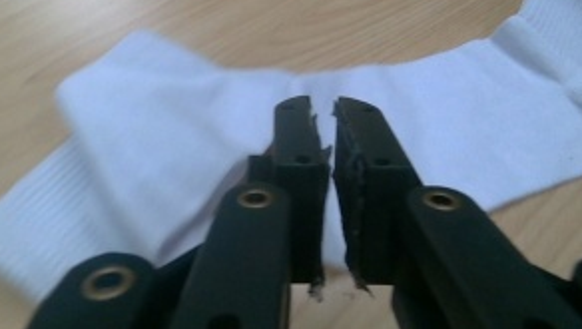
Question: From this vantage point, how far off is pixel 451,150? (Unit: metres)
Answer: 0.188 m

Question: From this vantage point, how far off is the sock located at 489,106? (Unit: metres)
Answer: 0.201 m

Question: From this vantage point, how far off is pixel 236,168? (Unit: metres)
Answer: 0.153 m

Question: From this vantage point, how far off is pixel 561,52? (Unit: metres)
Answer: 0.212 m

